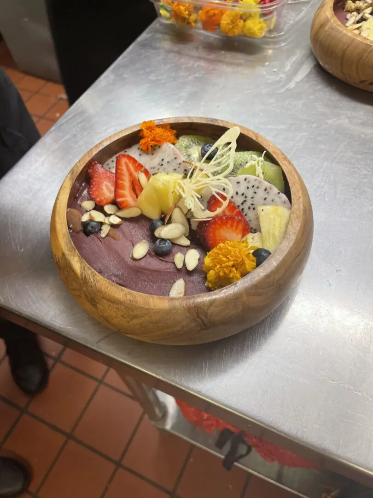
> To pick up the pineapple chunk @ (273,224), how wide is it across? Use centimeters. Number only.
2.1
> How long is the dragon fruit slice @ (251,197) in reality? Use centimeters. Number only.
7.2
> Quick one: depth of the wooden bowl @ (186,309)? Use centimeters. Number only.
43.4
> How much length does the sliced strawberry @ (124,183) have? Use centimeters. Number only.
4.5
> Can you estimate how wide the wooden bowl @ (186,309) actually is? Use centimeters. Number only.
18.1
